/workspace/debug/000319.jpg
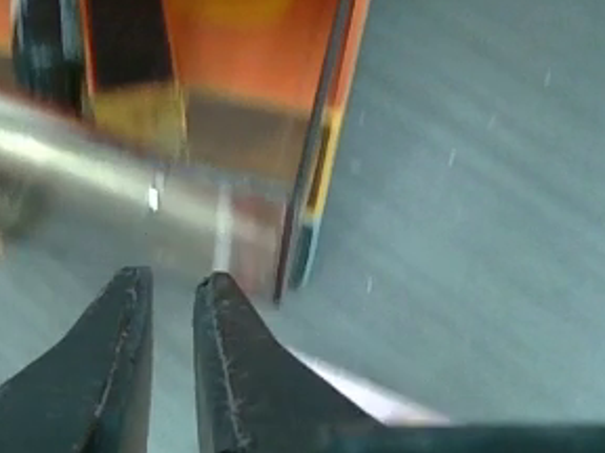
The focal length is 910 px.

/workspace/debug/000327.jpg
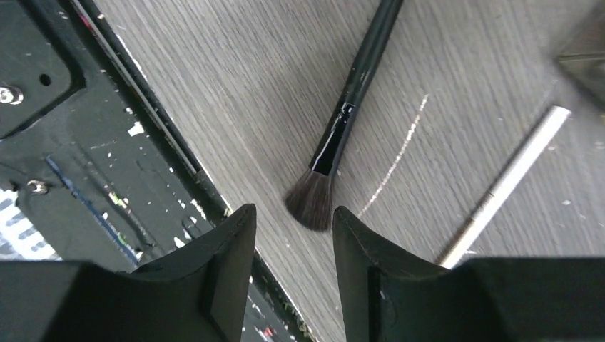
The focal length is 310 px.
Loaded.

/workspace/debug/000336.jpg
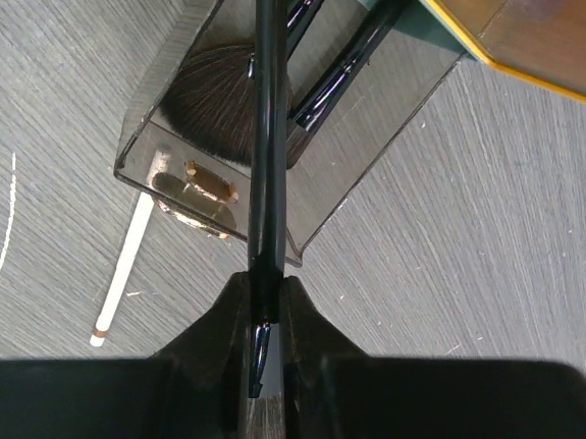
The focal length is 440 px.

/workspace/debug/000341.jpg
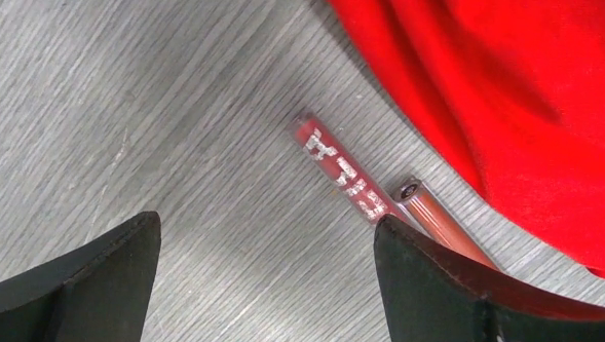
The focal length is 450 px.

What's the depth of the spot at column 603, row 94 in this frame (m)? 0.115
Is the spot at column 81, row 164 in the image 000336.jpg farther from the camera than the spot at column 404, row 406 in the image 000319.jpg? No
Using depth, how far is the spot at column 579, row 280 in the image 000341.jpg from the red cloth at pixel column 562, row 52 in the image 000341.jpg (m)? 0.120
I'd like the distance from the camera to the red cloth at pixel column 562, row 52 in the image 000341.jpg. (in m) 0.113
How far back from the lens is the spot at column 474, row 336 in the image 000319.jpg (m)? 0.378
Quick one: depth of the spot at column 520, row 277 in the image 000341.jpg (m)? 0.192
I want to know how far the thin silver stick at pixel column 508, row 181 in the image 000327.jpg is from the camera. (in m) 0.165
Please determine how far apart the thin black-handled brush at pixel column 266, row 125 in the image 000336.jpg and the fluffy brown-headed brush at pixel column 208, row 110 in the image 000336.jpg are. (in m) 0.068
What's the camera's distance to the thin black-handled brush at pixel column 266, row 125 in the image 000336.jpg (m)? 0.124
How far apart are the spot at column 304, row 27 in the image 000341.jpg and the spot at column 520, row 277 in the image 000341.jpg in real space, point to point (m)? 0.136
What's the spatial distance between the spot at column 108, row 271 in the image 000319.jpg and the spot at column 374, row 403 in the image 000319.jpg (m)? 0.120
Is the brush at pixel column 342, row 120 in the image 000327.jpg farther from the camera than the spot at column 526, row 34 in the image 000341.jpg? Yes
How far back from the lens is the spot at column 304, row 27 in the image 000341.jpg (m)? 0.160
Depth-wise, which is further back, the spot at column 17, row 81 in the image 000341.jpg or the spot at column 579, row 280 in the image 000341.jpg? spot at column 579, row 280 in the image 000341.jpg
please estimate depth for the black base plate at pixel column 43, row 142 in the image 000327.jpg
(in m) 0.177
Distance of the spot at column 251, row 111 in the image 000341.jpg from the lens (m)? 0.169
